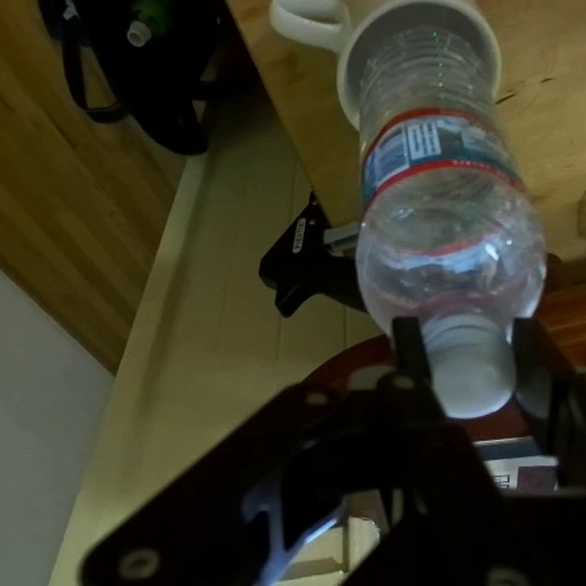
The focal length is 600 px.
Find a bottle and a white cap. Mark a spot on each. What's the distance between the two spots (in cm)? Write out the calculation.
Bottle: pixel (450, 257), depth ~ 17.9 cm
White cap: pixel (465, 340), depth ~ 16.1 cm
Offset in the image plane ~ 2.4 cm
Depth offset = 17.9 - 16.1 = 1.8 cm
Total distance = sqrt(offset in the image plane**2 + depth offset**2) = sqrt(2.4**2 + 1.8**2) = 3.0 cm
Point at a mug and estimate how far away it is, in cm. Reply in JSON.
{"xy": [338, 25], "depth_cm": 30.4}
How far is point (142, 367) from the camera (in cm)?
70.6
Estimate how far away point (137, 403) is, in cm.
67.0
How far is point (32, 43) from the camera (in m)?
1.229
